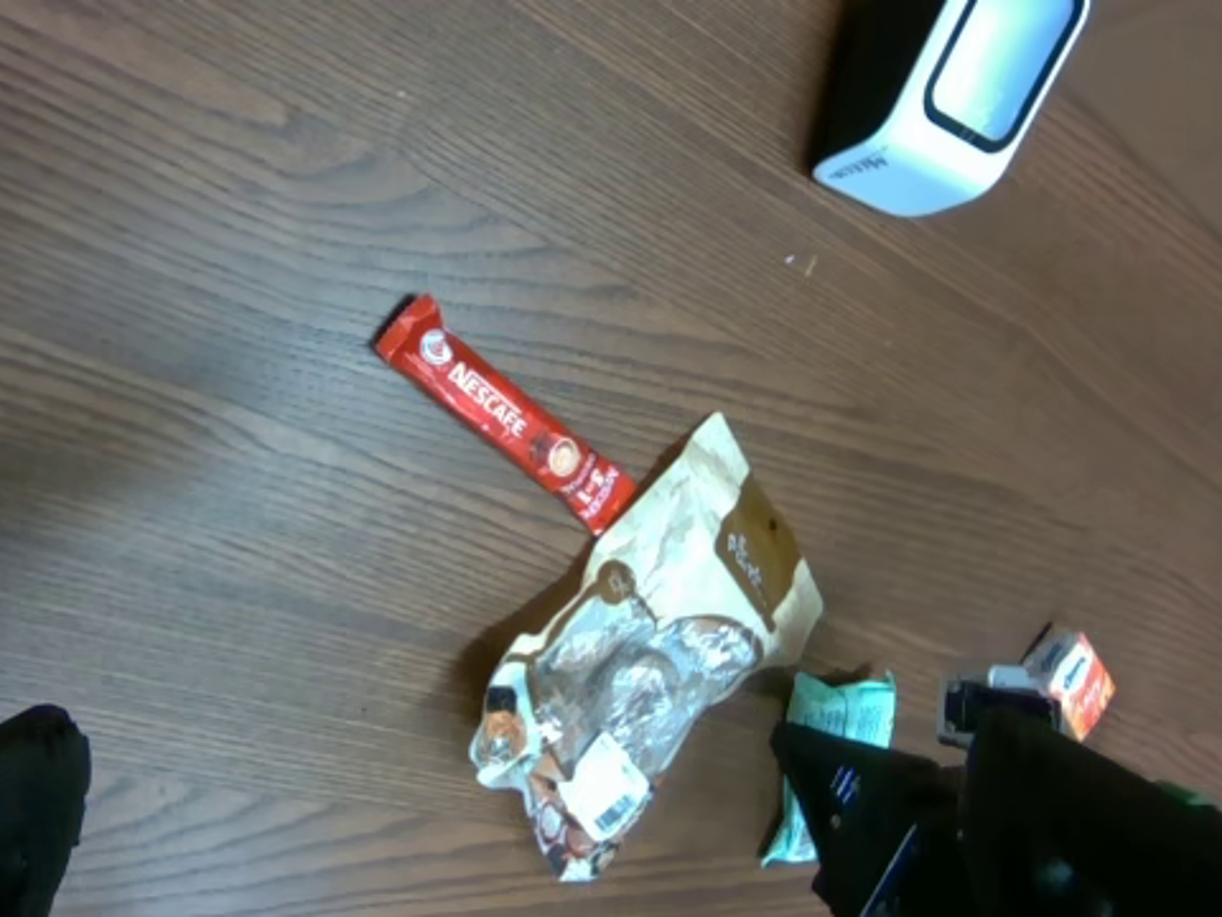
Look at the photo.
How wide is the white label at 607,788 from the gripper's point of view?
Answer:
3.9 cm
